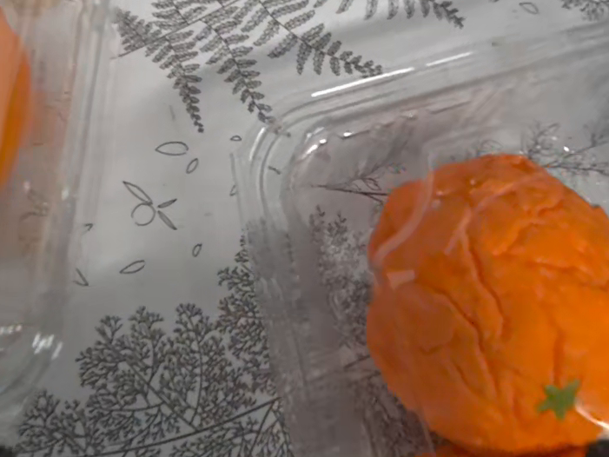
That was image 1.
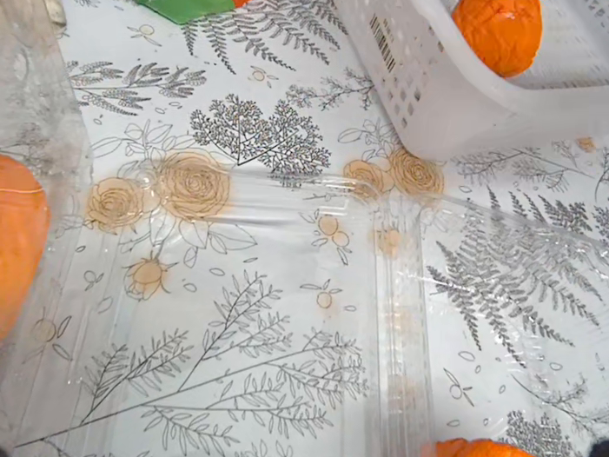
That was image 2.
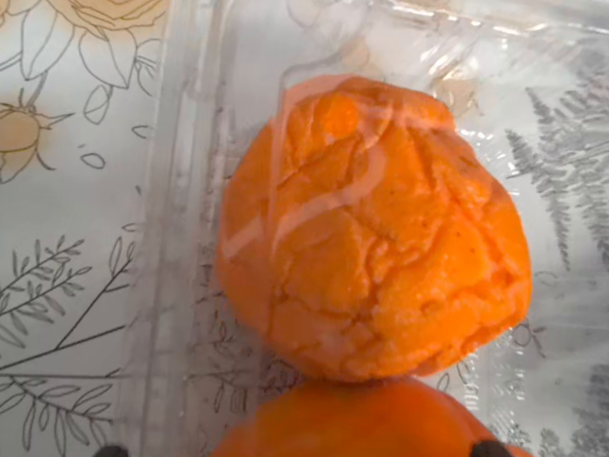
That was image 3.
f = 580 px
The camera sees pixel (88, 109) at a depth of 15.3cm.
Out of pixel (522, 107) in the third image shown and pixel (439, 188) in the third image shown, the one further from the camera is pixel (522, 107) in the third image shown.
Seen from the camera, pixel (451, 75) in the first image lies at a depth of 19.2cm.
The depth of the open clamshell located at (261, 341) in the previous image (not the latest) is 28.5cm.
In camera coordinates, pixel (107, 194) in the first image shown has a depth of 17.8cm.
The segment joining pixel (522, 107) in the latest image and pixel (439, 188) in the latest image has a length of 9.4cm.
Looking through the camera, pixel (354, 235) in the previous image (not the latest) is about 33.4cm away.
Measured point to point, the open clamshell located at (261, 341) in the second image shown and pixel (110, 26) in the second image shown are 19.2cm apart.
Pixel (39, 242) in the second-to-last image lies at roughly 20.7cm from the camera.
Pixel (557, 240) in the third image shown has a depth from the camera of 20.9cm.
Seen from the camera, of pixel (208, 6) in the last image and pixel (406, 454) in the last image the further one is pixel (208, 6) in the last image.
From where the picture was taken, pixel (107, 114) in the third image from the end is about 18.0cm away.
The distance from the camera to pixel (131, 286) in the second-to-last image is 27.2cm.
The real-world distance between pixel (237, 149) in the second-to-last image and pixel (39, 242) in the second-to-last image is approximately 14.1cm.
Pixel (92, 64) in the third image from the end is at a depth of 18.1cm.
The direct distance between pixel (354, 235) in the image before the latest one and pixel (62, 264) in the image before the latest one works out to 15.3cm.
